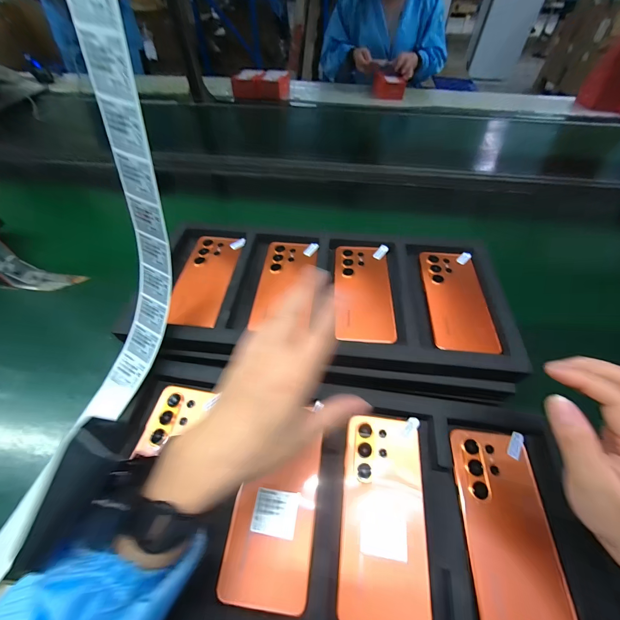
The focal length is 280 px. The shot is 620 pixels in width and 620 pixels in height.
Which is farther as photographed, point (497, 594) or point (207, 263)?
point (207, 263)

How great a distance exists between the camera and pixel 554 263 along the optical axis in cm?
72.4

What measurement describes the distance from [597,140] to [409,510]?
1.599 meters

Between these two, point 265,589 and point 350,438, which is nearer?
point 265,589

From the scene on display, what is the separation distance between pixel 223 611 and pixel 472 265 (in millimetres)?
486

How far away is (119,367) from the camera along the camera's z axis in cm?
32.9

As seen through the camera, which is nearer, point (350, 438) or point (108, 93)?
point (108, 93)

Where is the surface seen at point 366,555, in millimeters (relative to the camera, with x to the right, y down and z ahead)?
(51, 221, 256)

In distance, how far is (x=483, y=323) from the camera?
0.367 metres

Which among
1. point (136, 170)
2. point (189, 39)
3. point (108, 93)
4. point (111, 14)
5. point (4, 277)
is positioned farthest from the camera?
point (189, 39)

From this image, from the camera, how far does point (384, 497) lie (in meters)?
0.280

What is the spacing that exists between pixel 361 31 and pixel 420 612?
1.675 metres

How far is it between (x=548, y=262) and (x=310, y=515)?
0.837 meters

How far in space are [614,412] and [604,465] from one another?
0.110 feet

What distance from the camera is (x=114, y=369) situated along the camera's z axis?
0.329 meters

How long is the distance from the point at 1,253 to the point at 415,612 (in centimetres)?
76.1

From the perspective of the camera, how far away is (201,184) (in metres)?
1.412

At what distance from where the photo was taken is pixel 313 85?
1220 millimetres

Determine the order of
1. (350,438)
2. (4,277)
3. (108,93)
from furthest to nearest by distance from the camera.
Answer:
(4,277)
(350,438)
(108,93)

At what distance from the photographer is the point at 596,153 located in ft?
3.751

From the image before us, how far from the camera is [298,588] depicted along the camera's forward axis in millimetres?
243

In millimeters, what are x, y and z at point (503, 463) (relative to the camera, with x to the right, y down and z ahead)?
(203, 162, 300)

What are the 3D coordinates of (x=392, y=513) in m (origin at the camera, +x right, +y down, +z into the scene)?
(0.080, 0.196, 0.274)
